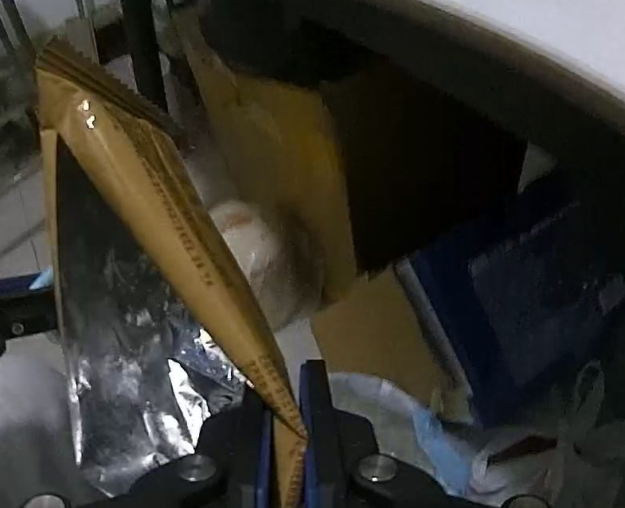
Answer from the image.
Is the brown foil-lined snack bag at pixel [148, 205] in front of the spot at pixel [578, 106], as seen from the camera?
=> Yes
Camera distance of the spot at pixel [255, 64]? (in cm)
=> It's roughly 53.3 cm from the lens.
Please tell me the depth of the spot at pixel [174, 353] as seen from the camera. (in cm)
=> The depth is 12.2 cm.
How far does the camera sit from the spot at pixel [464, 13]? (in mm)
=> Close to 136 mm.
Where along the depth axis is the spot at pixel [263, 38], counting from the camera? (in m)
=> About 0.495 m.
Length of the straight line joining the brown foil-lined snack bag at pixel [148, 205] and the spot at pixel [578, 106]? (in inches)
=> They're about 4.5 in apart.
